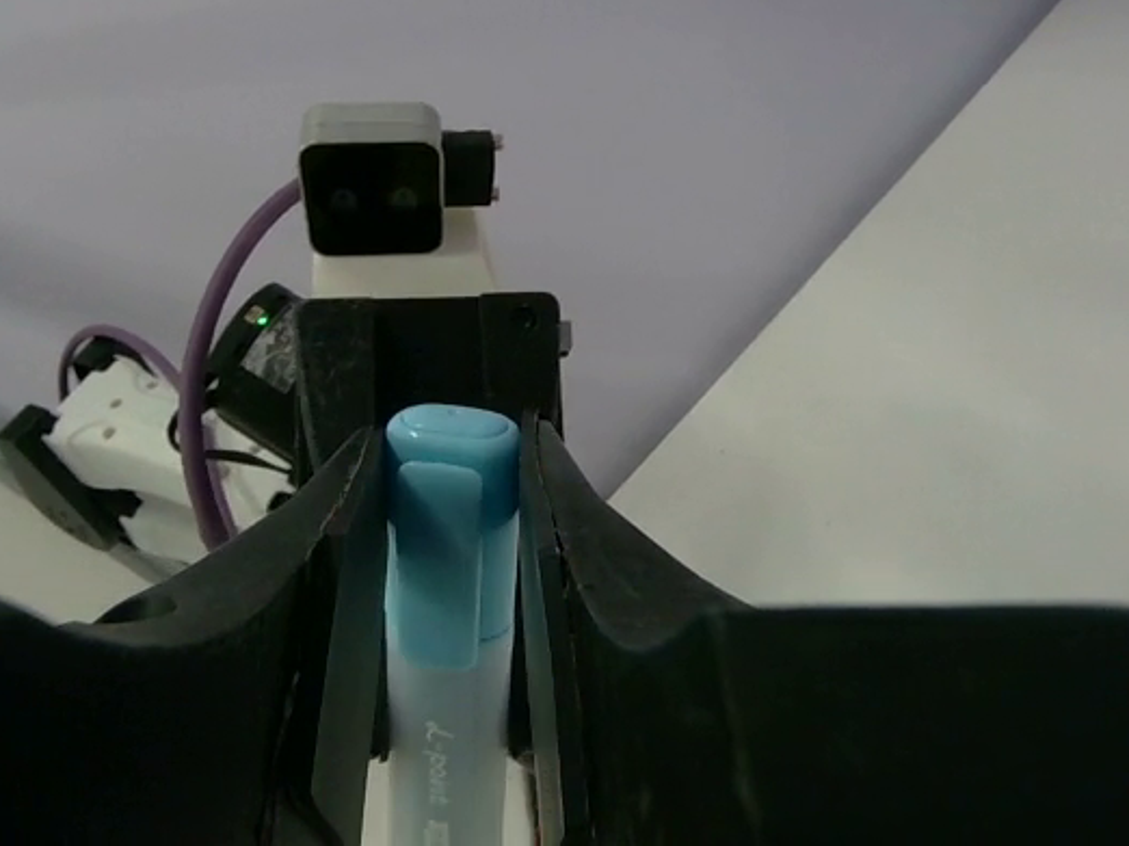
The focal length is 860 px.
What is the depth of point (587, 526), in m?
0.10
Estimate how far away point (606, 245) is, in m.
0.75
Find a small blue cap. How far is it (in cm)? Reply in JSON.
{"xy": [450, 576], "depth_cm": 13.3}
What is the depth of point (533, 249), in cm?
74.7
